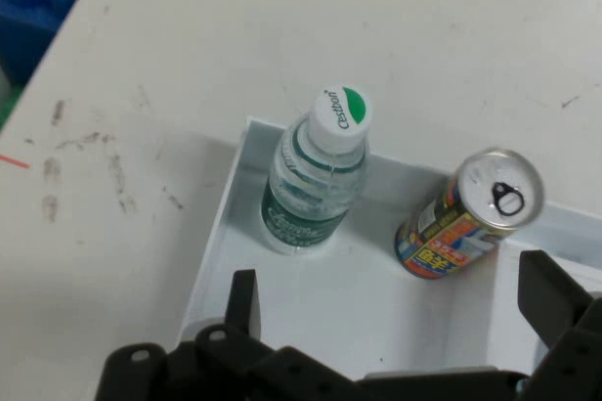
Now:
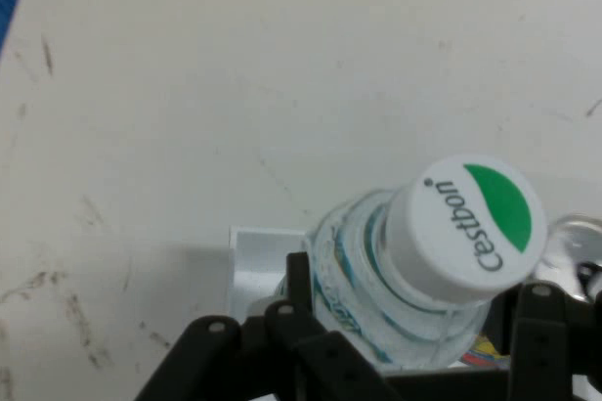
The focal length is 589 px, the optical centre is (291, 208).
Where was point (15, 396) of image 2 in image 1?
[58, 217]
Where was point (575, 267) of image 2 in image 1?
[492, 185]
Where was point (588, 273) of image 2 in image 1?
[501, 190]
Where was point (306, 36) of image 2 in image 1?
out of view
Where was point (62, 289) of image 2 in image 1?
[109, 148]
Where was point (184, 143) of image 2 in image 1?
[225, 60]
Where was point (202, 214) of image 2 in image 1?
[228, 118]
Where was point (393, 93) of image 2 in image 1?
[405, 57]
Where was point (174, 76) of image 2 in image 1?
[229, 6]
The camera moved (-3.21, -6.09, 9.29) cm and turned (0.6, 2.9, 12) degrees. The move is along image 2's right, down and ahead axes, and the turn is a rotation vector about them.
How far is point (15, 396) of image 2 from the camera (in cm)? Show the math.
Match in image 1: (58, 217)
Lens distortion: small
Without the rotation = (58, 217) rotated by (-0.6, -2.9, -12) degrees = (31, 276)
Shift in y = 276 - 396 = -120 px
Pixels from centre = 276 - 208 = 68 px
Depth = (focal length * move down - pixels from centre * move ahead) / shift = (589 * (-6.09) - 68 * 9.29) / (-120) = (-3587.01 - 631.72) / (-120) = -4218.73 / (-120) = 35.2 cm
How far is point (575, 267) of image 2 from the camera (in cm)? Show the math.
Match in image 1: (492, 185)
Lens distortion: small
Without the rotation = (492, 185) rotated by (-0.6, -2.9, -12) degrees = (451, 154)
Shift in x = 451 - 575 = -124 px
Pixels from centre = 451 - 291 = 160 px
Depth = (focal length * move right - pixels from centre * move ahead) / shift = (589 * (-3.21) - 160 * 9.29) / (-124) = (-1890.69 - 1486.4) / (-124) = -3377.09 / (-124) = 27.2 cm
